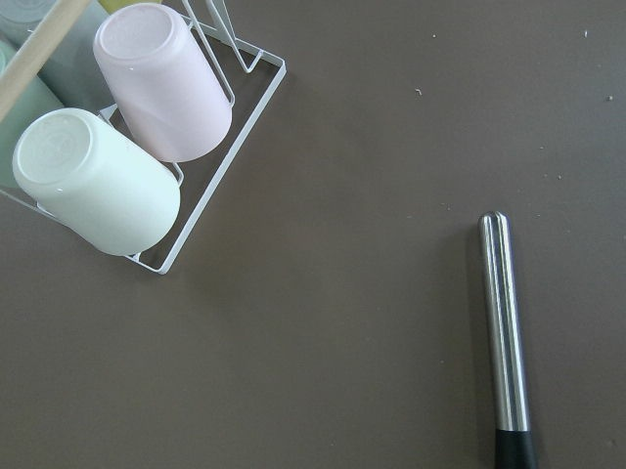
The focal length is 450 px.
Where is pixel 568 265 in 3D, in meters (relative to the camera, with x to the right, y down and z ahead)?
(0.217, 0.024, 0.386)

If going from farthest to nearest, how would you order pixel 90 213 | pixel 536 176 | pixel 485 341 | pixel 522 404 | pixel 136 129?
pixel 536 176 > pixel 485 341 > pixel 522 404 > pixel 136 129 > pixel 90 213

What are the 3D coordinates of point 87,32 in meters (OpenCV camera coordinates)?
(-0.146, -0.133, 0.294)

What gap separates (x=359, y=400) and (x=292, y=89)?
0.288m

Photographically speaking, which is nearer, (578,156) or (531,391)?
(531,391)

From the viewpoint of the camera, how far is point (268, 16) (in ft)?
1.503

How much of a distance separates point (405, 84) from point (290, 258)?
200mm

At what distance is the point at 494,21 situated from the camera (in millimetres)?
447

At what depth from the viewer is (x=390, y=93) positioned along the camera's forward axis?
432 mm

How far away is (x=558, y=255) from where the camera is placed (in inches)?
15.31

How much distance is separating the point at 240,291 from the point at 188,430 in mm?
118

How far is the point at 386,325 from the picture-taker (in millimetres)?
380

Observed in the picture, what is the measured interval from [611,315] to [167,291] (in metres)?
0.374

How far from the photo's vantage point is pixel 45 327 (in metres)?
0.389

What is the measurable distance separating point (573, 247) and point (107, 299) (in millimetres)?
404

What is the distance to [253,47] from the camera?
17.19 inches

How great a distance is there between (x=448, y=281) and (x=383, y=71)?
0.209 m

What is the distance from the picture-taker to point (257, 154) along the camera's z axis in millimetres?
422

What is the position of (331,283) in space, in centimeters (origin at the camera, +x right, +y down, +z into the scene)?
(1.5, 4.0, 39.0)

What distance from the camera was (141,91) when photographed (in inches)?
10.78

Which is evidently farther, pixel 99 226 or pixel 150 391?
pixel 150 391

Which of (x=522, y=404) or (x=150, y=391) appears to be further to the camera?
(x=150, y=391)

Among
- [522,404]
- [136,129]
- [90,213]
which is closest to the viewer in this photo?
[90,213]
